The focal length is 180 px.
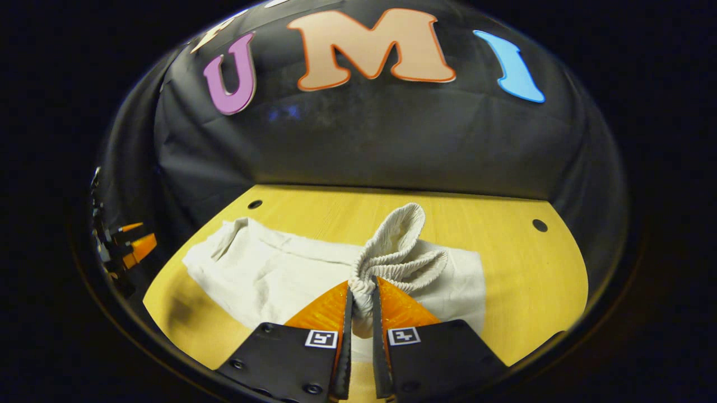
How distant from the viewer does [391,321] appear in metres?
0.074

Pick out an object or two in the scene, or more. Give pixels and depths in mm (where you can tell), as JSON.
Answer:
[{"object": "trousers", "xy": [269, 275]}, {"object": "bunched elastic waistband", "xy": [392, 252]}, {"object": "tabletop", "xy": [532, 280]}, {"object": "black cloth wall", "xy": [358, 145], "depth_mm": 448}]

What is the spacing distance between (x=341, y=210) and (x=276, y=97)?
0.408m

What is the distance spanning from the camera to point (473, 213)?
1.288ft

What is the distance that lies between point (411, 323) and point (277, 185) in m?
0.696

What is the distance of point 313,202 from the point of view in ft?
1.677

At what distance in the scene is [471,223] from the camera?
0.364 meters

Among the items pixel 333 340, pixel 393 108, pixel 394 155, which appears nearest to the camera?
pixel 333 340

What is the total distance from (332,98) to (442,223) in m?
0.434

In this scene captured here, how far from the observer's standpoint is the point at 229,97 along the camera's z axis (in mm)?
346

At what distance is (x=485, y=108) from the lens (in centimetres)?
30.1

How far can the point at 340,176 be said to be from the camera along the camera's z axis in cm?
53.3

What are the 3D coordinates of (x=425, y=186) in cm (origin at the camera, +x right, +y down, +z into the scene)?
(19.3, -6.5, 49.6)

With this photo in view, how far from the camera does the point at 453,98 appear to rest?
30.8 centimetres

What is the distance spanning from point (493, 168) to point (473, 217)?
184 mm

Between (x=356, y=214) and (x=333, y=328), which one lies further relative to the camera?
(x=356, y=214)

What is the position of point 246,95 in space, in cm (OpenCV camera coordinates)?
(-33.4, -37.1, 35.4)

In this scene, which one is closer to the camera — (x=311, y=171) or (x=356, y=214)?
(x=356, y=214)
